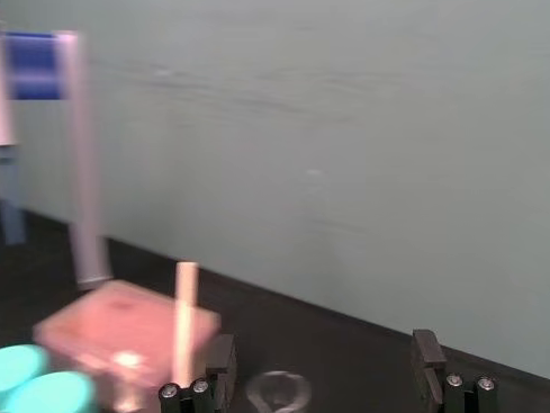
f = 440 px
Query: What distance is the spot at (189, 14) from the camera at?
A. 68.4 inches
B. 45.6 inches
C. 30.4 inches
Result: C
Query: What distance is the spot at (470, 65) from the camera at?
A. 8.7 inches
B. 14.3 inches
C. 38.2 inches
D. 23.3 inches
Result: D
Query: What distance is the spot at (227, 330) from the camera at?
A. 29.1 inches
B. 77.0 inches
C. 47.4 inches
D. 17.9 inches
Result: D
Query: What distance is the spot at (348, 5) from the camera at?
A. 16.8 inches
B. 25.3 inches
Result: B
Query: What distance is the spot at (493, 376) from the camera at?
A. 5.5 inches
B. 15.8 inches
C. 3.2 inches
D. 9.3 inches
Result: B
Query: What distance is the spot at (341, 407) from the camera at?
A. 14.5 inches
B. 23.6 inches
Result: A
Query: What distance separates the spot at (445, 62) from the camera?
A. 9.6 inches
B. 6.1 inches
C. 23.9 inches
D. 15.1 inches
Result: C
